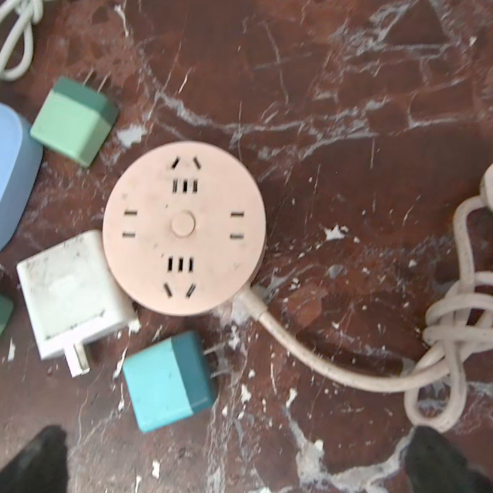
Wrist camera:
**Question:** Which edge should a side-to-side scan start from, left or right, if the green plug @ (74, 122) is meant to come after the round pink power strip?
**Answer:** right

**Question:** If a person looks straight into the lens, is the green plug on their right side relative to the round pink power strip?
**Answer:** yes

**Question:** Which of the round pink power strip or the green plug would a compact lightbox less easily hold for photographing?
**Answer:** the round pink power strip

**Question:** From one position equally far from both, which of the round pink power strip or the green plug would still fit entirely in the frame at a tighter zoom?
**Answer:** the green plug

